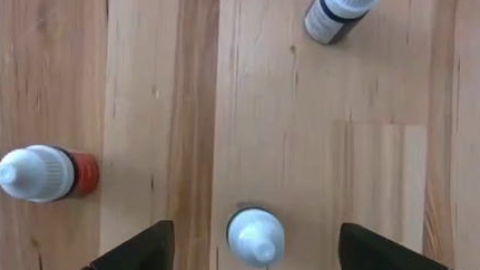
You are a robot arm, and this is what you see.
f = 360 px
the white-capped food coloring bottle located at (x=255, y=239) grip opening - 0.7 in
